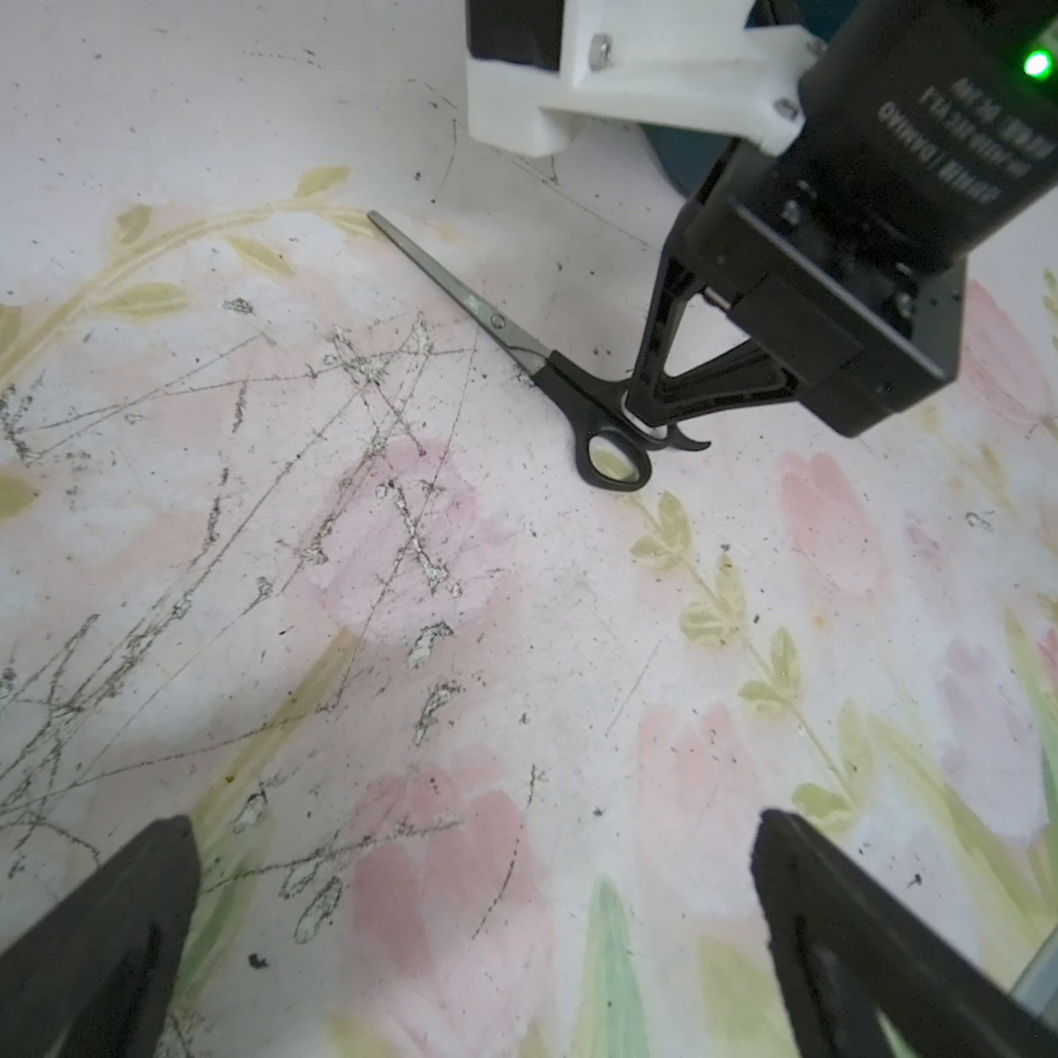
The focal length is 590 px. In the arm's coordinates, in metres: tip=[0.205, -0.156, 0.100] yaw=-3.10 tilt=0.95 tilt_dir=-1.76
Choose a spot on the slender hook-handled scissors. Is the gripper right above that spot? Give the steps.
Slender hook-handled scissors: pixel (583, 394)
Spot straight below the gripper: (387, 838)
Offset right in the image ≈ 0.069 m
Offset up in the image ≈ 0.149 m
Image right, in the arm's axes = (cos(yaw), sin(yaw)) = (cos(-3.10), sin(-3.10)) = (-0.999, -0.042)
Image up, in the arm's axes = (-sin(yaw), cos(yaw)) = (0.042, -0.999)
Move = offset right × image right + offset up × image up = 0.069 × (-0.999, -0.042) + 0.149 × (0.042, -0.999) = (-0.063, -0.152) m
Target = tip + move = (0.205, -0.156) + (-0.063, -0.152) = (0.142, -0.308) m
Length of the move = √((-0.063)² + (-0.152)²) = 0.165 m
Lined up (within 0.02 m)? 0.165 ≥ 0.02, so no
